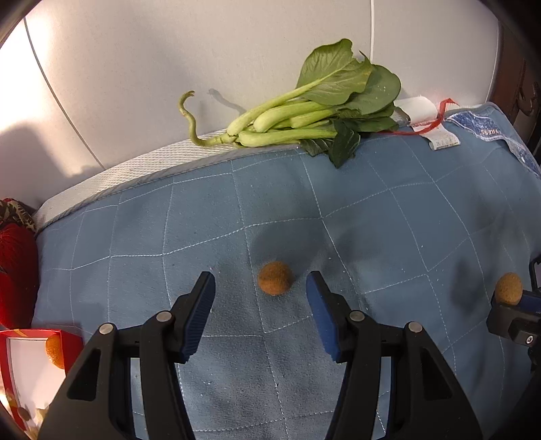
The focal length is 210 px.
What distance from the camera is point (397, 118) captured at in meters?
0.20

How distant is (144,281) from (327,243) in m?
0.14

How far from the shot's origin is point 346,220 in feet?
0.49

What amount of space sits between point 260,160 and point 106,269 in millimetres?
183

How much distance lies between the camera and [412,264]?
12.1 cm

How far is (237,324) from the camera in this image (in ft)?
0.41

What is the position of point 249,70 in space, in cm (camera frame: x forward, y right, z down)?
(18.3, -1.2, -16.4)

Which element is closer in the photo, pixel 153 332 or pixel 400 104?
pixel 153 332

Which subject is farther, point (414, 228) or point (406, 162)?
point (406, 162)

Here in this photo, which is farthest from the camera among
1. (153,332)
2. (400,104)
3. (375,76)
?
(400,104)

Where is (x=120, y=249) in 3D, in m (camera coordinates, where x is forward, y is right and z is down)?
(0.162, -0.129, 0.025)

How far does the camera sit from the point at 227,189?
0.598 ft

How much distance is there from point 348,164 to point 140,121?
239 millimetres

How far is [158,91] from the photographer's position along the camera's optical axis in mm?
179

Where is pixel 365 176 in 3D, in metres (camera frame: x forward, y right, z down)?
(0.167, 0.094, -0.041)

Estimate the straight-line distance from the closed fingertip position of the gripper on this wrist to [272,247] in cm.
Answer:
2.6

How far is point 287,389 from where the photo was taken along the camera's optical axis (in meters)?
0.10

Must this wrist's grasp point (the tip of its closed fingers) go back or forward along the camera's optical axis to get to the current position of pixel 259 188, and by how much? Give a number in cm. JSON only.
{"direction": "forward", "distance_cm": 4.7}

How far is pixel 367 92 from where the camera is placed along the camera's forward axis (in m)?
0.15

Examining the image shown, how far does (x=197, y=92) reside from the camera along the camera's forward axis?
193 millimetres

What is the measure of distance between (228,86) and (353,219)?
0.19 metres

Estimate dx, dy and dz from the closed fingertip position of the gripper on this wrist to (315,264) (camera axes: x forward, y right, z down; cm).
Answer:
(0.7, 3.8, -0.6)

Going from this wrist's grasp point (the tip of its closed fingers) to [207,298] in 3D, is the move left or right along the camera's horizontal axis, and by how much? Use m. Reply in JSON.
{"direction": "left", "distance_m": 0.027}

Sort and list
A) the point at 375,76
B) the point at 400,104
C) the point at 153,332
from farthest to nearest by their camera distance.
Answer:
1. the point at 400,104
2. the point at 375,76
3. the point at 153,332

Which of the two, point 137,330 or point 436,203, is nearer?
point 137,330

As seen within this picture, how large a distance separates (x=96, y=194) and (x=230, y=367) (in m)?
0.24

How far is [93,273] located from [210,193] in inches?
5.68
